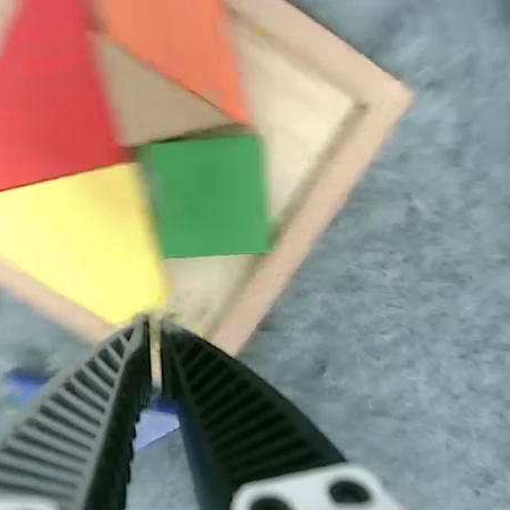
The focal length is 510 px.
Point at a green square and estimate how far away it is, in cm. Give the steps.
Position in the image: (208, 192)
Edges: (198, 136), (210, 255)
Size in pixels = sqrt((210 - 198)^2 + (255 - 136)^2) = 120 px
Real size ≈ 3.4 cm
Depth = focal length * real size / size in pixels = 510 * 3.4 / 120 = 14.4 cm
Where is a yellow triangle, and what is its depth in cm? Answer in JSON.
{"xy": [72, 242], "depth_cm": 15.0}
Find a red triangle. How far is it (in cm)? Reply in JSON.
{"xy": [27, 114], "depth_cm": 14.0}
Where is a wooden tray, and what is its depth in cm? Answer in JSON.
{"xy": [369, 100], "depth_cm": 13.5}
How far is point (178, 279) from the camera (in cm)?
15.5
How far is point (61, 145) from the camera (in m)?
0.142
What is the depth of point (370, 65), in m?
0.133
